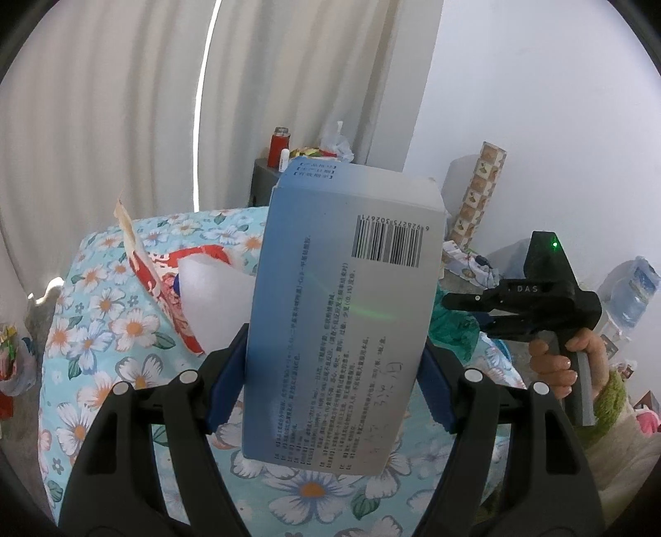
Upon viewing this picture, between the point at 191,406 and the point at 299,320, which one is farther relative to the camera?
the point at 299,320

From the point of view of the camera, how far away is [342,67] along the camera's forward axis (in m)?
1.096

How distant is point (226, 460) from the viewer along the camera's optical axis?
0.463 ft

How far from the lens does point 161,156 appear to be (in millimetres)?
776

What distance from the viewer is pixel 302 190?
9.2 centimetres

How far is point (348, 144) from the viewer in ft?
4.475

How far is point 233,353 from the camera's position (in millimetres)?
85

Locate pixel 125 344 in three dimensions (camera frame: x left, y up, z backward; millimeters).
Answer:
(215, -81, -192)

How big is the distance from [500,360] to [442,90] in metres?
1.411

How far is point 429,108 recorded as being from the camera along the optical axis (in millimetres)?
1115

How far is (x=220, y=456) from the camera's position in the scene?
5.61 inches

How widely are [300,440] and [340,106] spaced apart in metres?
1.549

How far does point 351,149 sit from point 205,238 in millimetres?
1374

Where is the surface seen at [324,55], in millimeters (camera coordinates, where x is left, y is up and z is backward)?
(36, 1109, -997)

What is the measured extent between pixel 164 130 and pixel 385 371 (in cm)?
107.9

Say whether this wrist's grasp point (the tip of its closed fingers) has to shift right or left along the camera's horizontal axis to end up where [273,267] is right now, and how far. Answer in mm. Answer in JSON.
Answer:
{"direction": "left", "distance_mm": 21}

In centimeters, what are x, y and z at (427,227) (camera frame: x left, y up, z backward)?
(-3.6, 1.5, -9.1)

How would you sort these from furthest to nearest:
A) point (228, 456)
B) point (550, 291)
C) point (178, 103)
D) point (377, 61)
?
point (377, 61) > point (178, 103) > point (550, 291) > point (228, 456)

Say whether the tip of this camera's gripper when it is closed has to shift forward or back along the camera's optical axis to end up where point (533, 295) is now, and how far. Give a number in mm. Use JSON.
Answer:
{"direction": "forward", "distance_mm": 44}

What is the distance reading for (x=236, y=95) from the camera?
0.826 meters

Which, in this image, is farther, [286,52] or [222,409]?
[286,52]

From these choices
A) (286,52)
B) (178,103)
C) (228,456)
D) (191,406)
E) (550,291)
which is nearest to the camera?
(191,406)

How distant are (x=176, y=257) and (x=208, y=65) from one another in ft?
2.881

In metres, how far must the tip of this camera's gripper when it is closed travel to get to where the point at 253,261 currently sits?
0.249

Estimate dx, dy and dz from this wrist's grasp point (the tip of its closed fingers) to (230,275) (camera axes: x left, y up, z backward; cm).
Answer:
(8.4, 2.7, -6.9)

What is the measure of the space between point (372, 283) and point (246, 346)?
54mm

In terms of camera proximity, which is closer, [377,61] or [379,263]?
[379,263]
